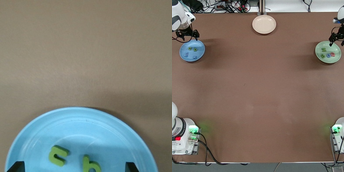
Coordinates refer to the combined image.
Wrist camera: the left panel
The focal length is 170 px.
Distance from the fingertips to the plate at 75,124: 75 mm.
